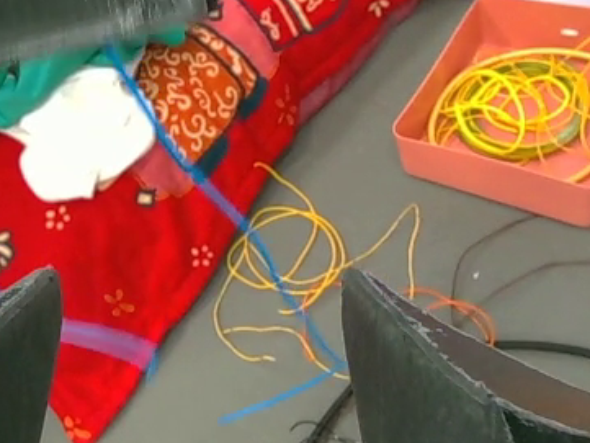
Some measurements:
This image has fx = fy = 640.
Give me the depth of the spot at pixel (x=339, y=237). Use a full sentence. The camera sees the spot at pixel (x=339, y=237) at a depth of 62 centimeters.
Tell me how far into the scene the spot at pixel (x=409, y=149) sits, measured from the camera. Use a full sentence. The range from the camera to the spot at pixel (x=409, y=149) is 61 centimeters.
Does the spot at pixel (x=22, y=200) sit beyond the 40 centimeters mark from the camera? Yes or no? Yes
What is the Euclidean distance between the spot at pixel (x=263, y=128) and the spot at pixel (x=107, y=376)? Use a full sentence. The spot at pixel (x=263, y=128) and the spot at pixel (x=107, y=376) are 28 centimeters apart.
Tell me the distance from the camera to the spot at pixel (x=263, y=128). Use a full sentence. As far as I can tell, the spot at pixel (x=263, y=128) is 64 centimeters from the camera.
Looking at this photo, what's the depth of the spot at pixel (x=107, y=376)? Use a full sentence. Measured from the camera, the spot at pixel (x=107, y=376) is 58 centimeters away.
